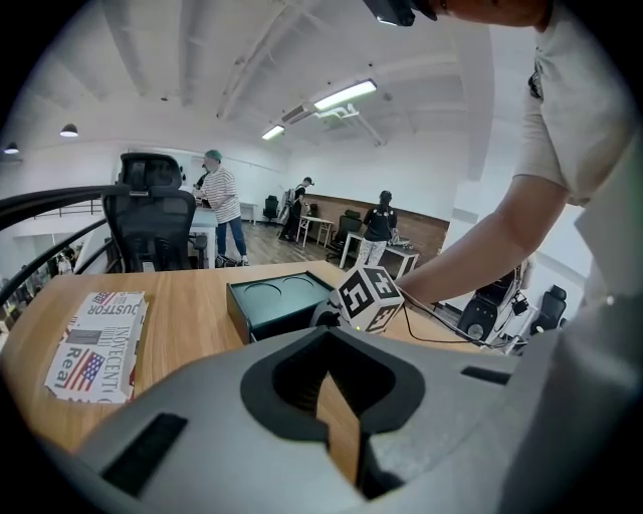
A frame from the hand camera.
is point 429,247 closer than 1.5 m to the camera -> no
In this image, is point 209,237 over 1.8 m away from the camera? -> no
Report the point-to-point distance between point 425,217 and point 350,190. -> approx. 1.86 m
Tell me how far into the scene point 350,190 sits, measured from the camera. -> approx. 3.52 m
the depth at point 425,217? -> approx. 2.45 m
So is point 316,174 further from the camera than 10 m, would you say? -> no
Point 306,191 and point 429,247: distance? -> approx. 3.83 m
